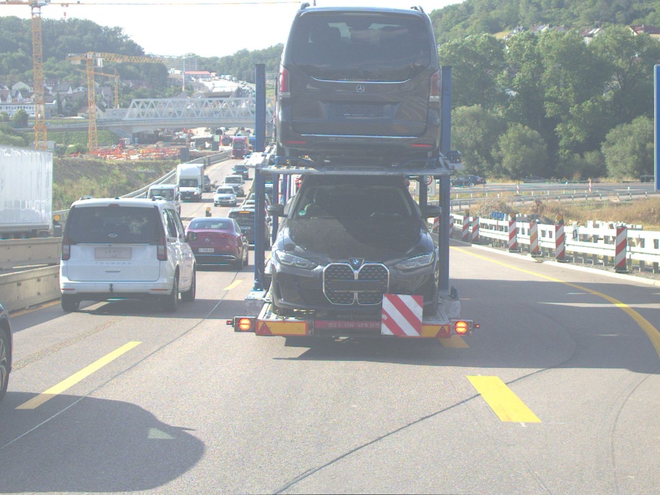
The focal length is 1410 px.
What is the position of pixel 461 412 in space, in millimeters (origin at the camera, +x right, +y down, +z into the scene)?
(1021, 1274, 10977)

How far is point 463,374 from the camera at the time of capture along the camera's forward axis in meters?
14.1

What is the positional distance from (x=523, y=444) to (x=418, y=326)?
5.21 metres

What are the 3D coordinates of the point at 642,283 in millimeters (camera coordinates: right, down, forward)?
(6923, 793, 31193)

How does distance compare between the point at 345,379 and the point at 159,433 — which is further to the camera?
the point at 345,379

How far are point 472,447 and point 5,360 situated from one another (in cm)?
389

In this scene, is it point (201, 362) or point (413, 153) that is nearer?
point (201, 362)

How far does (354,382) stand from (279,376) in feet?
2.81

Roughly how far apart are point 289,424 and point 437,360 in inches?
193

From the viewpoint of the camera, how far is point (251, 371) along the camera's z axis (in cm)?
1366

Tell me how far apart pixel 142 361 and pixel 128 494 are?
6.78 metres

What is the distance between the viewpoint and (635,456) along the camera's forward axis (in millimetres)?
9161

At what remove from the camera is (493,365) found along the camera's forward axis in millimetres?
14173

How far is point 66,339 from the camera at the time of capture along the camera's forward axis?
56.1ft

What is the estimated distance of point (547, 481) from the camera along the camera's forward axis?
324 inches

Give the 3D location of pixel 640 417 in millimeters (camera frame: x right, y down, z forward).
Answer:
(2379, 1294, 10797)

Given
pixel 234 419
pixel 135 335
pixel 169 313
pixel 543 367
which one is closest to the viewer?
pixel 234 419

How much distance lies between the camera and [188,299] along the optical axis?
73.8 feet

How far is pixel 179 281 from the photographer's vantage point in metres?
21.8

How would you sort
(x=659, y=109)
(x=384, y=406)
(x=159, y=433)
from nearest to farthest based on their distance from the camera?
(x=159, y=433) < (x=384, y=406) < (x=659, y=109)

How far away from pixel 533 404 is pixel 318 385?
83.2 inches

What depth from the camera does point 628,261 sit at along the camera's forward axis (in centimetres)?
3566

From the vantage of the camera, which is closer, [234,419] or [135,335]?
[234,419]
